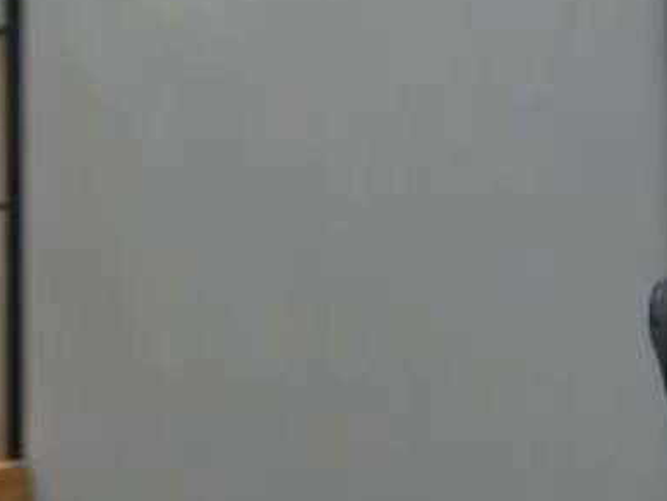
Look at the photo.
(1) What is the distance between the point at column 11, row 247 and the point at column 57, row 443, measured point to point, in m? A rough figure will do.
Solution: Approximately 0.14m.
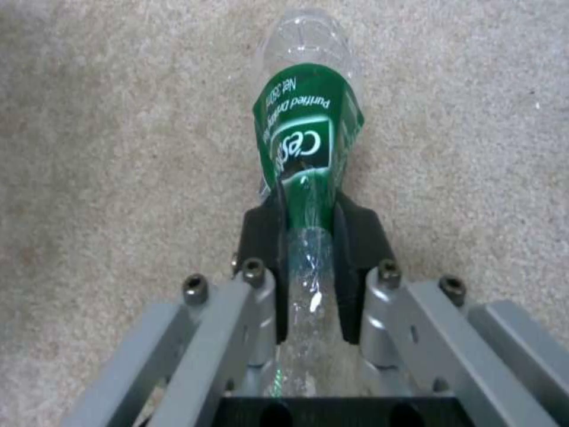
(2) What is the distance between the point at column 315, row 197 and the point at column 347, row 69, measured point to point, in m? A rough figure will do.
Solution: Approximately 0.05m.
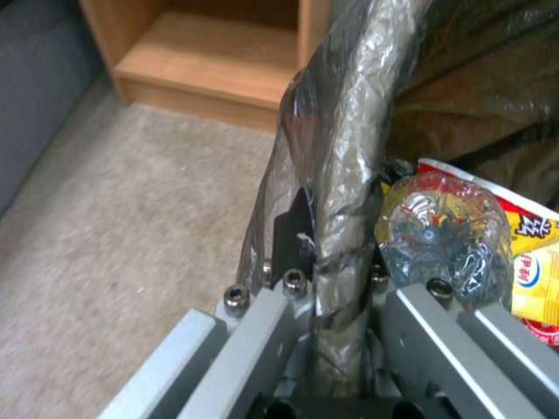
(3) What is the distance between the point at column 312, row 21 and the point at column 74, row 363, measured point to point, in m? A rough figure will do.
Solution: Approximately 0.51m.
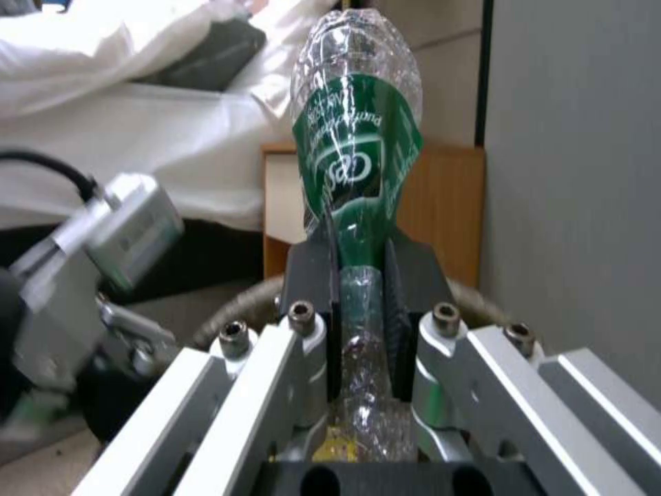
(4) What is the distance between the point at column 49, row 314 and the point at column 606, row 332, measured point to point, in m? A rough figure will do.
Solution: Approximately 0.72m.
